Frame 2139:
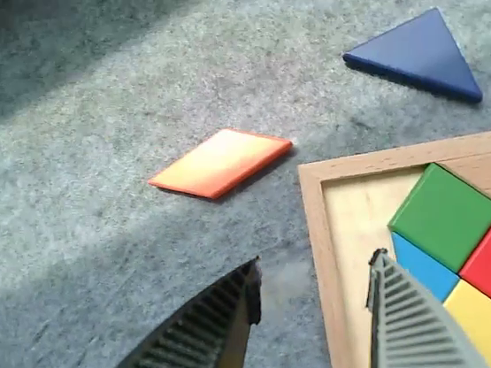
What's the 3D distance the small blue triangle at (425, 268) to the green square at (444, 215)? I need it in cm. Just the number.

2.5

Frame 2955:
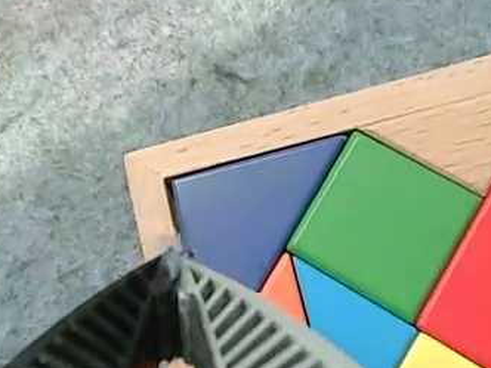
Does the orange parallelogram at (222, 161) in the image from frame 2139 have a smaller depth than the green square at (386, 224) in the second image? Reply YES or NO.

NO

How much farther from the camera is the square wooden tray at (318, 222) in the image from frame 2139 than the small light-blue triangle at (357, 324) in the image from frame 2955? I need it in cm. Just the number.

2.4

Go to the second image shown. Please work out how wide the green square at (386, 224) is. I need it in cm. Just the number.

3.4

